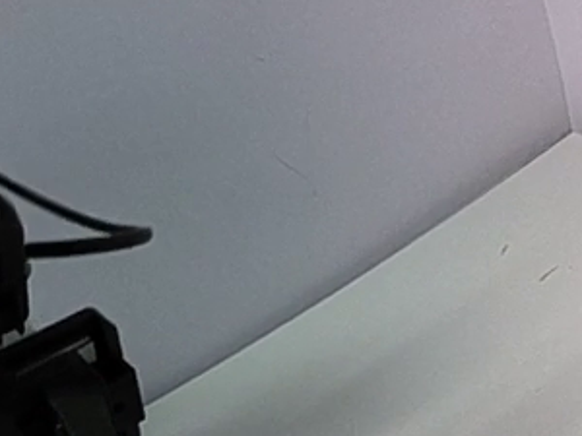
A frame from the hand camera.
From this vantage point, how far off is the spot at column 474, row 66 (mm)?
704 mm
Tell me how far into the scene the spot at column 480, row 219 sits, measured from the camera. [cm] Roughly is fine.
72 cm
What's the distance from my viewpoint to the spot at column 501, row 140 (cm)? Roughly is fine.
76 cm
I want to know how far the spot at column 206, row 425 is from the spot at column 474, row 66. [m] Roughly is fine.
0.47 m
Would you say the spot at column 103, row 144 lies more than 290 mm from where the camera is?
yes
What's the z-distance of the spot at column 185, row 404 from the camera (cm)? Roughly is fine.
67 cm
